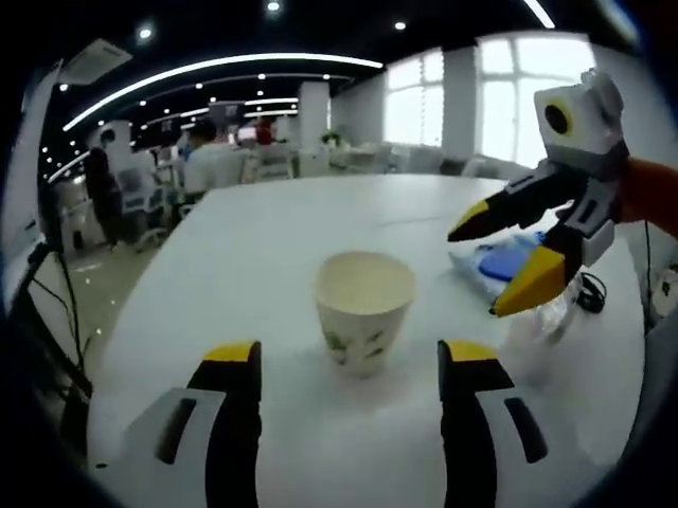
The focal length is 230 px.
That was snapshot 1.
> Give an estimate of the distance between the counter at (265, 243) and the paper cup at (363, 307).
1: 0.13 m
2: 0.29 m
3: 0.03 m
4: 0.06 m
2
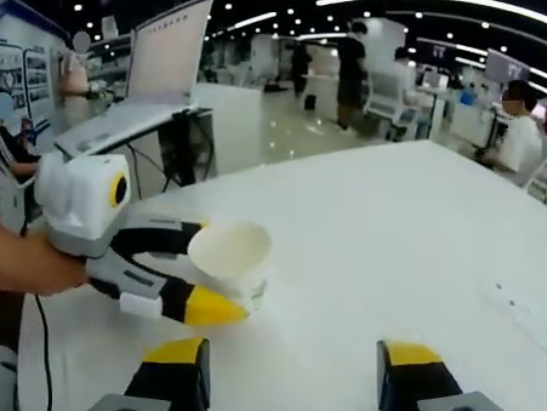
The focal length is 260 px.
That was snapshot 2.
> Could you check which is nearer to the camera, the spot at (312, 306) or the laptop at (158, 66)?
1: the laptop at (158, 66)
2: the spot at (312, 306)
2
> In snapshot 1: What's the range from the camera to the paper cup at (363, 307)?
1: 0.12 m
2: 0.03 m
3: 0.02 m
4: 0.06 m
1
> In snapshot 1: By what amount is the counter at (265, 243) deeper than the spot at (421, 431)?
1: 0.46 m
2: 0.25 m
2
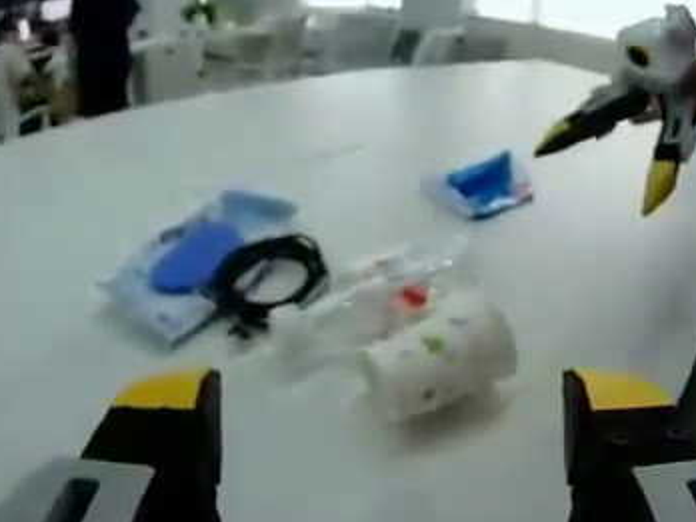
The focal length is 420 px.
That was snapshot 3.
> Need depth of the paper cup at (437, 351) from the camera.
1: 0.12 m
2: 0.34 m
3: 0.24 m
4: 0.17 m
3
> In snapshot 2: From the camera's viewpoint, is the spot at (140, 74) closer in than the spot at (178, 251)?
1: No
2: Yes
1
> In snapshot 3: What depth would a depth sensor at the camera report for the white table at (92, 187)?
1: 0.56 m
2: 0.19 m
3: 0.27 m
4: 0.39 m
1
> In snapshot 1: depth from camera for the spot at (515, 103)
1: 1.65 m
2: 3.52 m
1
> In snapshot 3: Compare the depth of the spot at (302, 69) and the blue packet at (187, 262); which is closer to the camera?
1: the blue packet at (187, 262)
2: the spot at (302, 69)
1
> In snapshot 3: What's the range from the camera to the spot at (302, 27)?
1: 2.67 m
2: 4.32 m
1
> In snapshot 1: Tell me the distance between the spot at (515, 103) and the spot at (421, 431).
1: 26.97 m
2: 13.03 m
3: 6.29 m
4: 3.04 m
4
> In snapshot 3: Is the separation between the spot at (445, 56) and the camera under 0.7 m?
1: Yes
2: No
2
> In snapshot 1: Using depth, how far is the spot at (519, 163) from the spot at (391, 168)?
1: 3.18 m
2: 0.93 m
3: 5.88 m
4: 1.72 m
4
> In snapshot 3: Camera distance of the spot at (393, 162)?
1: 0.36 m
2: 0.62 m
2
